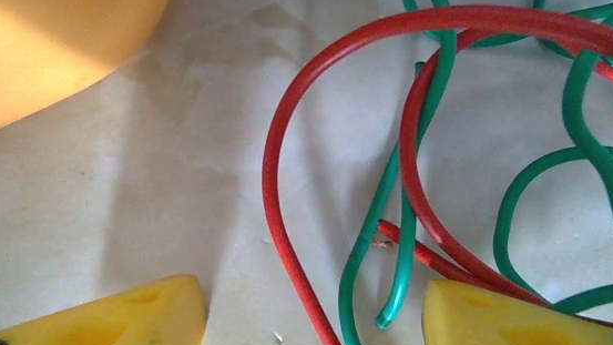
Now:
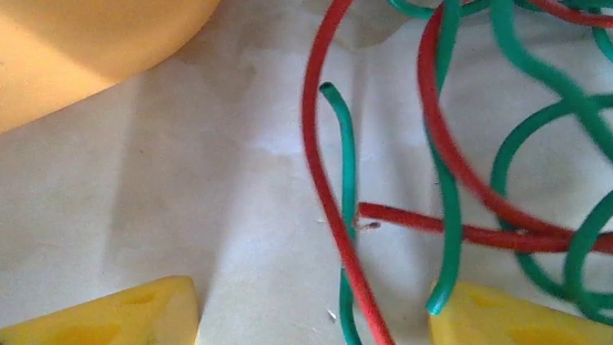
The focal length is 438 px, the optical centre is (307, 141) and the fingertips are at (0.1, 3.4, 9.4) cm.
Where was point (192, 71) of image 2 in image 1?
[134, 88]
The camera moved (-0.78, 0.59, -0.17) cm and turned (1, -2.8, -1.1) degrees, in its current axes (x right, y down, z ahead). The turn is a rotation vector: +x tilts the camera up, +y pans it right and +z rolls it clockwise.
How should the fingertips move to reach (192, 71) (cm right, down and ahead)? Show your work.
Match in image 1: (134, 88)
Lens distortion: small
Without the rotation = (134, 88) rotated by (-1, 2.8, 1.1) degrees = (160, 94)
Disparity in x = 160 − 192 = -32 px
Pixels from centre = 160 − 307 = -147 px
Depth = (focal length × move right − pixels from centre × move ahead) ÷ disparity = (438 × (-0.78) − (-147) × (-0.17)) ÷ (-32) = (-341.64 − 24.99) ÷ (-32) = -366.63 ÷ (-32) = 11.5 cm
Right of the camera = (x − centre x) × depth ÷ focal length = (192 − 307) × 11.5 ÷ 438 = -3.0 cm
Down from the camera = (y − centre y) × depth ÷ focal length = (71 − 141) × 11.5 ÷ 438 = -1.8 cm
Offset = (right, down, depth) − fingertips = (-3.0, -1.8, 11.5) − (0.1, 3.4, 9.4) = (-3.1, -5.2, 2.1) cm
Between the fingers? no
